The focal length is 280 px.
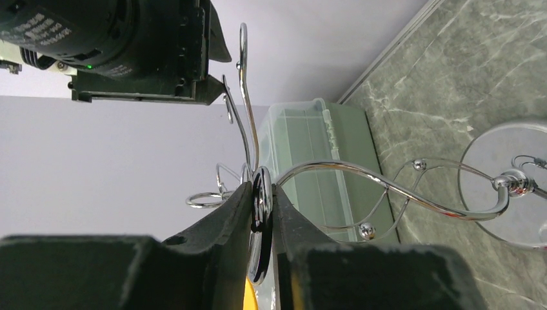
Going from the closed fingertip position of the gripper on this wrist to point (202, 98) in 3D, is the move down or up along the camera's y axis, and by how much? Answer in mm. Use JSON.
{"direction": "up", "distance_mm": 62}

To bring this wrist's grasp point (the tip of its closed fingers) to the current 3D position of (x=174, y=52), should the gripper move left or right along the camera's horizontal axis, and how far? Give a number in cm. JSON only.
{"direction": "left", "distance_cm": 6.1}

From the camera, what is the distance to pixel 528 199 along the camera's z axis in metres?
0.30

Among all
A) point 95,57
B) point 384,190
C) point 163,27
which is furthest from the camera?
point 384,190

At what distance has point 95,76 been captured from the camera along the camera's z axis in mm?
190

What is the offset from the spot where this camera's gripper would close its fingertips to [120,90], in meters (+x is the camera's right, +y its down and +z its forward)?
(-0.099, -0.063, 0.041)

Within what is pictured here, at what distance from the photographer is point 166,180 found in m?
0.62

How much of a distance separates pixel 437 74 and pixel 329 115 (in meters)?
0.19

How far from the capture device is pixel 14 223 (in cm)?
52.6

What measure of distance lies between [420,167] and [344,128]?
0.15 meters

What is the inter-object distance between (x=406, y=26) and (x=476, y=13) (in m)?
0.15

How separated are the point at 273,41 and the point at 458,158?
37.7 cm

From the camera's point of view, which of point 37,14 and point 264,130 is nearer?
point 37,14

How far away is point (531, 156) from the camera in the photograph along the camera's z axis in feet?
0.98

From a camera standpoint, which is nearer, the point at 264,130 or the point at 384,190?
the point at 384,190

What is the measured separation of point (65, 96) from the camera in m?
0.61

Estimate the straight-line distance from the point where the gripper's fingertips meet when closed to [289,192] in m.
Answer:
0.34

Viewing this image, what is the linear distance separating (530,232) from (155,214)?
0.61 m

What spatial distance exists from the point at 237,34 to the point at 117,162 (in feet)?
1.24

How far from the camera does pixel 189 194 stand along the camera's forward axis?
0.63m

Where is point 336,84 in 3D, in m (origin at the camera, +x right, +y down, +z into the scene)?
(0.160, -0.182, 0.700)

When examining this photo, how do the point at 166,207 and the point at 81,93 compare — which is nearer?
the point at 81,93

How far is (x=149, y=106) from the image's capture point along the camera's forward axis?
0.67m

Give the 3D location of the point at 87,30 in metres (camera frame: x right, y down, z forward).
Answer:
(-0.083, -0.056, 0.123)

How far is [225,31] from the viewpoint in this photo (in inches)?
19.77

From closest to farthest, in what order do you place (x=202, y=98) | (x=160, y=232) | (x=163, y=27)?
(x=163, y=27)
(x=202, y=98)
(x=160, y=232)

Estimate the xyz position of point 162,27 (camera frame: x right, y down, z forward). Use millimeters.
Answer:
(-72, -84, 180)
